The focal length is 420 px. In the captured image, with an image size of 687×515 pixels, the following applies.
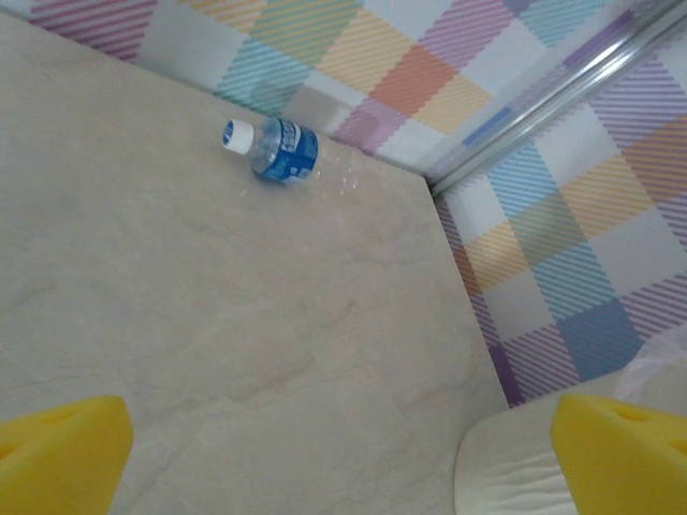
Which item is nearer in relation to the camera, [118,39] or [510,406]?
[118,39]

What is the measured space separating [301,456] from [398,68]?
447 mm

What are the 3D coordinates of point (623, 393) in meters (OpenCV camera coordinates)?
(0.221, 0.104, 0.323)

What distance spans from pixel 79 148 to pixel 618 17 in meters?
0.634

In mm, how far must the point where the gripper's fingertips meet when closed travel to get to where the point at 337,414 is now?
304

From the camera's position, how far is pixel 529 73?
0.580 m

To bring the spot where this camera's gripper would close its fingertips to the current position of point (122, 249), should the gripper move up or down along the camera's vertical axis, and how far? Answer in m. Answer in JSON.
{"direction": "up", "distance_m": 0.042}

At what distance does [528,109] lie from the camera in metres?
0.632

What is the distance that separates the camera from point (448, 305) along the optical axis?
0.580 meters

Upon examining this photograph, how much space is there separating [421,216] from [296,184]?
0.237 meters

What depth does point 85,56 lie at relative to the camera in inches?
15.27

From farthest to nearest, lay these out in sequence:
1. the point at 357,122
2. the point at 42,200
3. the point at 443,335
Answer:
the point at 357,122, the point at 443,335, the point at 42,200

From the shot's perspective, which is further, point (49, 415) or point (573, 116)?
point (573, 116)

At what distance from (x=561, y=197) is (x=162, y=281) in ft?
1.815

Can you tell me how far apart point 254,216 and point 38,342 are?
8.64 inches

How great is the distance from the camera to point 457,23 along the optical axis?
0.481 meters

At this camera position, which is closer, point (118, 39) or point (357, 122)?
point (118, 39)

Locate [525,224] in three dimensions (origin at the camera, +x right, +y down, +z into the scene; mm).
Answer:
(291, -53, 649)

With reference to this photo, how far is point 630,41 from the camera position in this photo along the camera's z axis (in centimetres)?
53.9

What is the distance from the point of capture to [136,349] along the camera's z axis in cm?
29.6

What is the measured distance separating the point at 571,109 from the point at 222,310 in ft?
1.878

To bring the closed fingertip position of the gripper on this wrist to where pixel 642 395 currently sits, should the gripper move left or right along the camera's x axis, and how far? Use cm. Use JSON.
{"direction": "right", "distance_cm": 22.4}

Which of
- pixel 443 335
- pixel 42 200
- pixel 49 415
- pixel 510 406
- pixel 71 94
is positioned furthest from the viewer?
pixel 510 406

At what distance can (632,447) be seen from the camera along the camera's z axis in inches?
2.75

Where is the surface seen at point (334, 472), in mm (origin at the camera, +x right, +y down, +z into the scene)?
(-3, 177, 348)

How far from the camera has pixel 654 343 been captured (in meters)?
0.314

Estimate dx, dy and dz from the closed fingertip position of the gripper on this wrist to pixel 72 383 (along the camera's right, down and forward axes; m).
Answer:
(-0.167, 0.043, 0.169)
